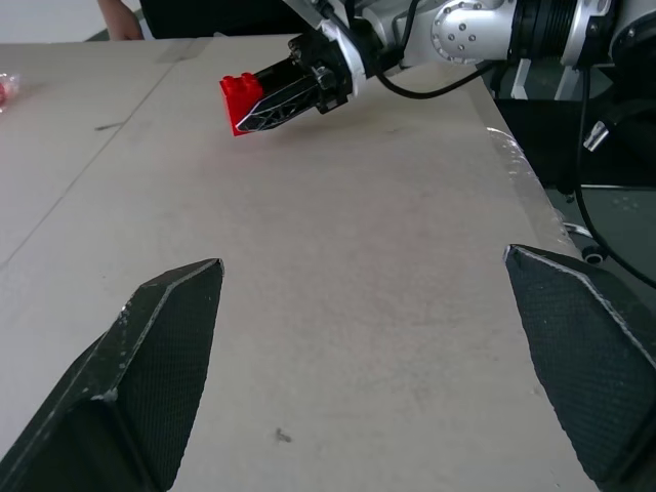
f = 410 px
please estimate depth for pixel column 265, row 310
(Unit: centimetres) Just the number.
23.1
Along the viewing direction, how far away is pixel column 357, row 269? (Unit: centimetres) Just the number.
25.1
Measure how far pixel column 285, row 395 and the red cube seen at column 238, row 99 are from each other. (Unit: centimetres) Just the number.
24.7
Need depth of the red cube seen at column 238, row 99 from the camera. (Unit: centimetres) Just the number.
33.5
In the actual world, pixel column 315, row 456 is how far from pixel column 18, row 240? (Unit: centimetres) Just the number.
26.3
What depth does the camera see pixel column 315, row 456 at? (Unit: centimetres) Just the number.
17.2
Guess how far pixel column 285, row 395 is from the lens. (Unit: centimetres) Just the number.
19.3
